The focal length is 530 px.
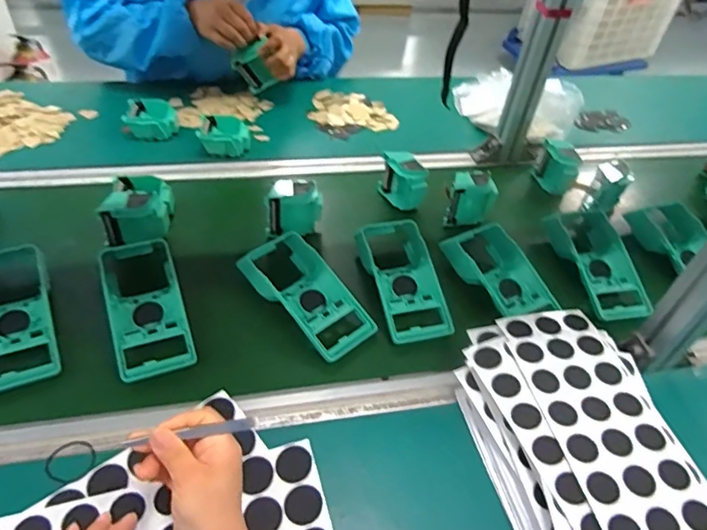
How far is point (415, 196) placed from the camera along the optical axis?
0.815 m

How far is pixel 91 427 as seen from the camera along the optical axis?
1.746 feet

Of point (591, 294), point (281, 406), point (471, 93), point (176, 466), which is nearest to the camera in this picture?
point (176, 466)

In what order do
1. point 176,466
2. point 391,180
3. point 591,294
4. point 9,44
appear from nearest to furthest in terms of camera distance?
point 176,466, point 591,294, point 391,180, point 9,44

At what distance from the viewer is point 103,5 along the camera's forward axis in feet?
3.074

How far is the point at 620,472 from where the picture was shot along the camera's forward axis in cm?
49.1

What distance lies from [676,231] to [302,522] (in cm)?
68.9

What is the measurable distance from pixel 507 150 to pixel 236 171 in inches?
18.57

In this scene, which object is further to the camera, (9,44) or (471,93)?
(9,44)

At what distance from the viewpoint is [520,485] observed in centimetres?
51.4

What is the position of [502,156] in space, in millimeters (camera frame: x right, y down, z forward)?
(264, -193, 942)

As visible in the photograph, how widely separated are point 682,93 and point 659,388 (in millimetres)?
1184

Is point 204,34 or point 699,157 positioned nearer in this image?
point 204,34

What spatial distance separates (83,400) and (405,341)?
1.198 ft

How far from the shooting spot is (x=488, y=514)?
54.5cm

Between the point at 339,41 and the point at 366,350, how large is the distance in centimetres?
76.4

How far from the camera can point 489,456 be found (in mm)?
554

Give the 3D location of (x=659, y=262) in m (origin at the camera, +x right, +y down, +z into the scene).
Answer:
(0.481, -0.005, 0.834)

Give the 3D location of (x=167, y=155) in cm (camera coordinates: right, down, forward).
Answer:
(-31.6, -18.6, 89.7)

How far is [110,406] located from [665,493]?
1.796 ft

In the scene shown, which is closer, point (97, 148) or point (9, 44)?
point (97, 148)

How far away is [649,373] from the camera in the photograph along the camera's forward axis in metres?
0.646

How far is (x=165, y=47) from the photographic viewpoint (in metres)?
0.954
